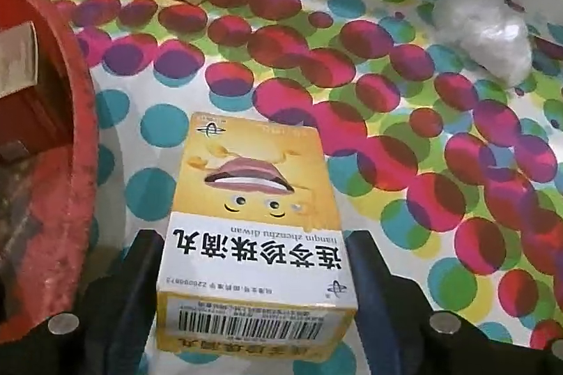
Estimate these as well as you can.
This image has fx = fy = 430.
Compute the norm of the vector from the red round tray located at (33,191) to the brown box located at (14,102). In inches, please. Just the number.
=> 1.8
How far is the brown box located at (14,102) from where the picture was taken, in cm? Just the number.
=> 16.3
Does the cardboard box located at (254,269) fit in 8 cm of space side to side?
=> Yes
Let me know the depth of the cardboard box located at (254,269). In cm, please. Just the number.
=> 9.8
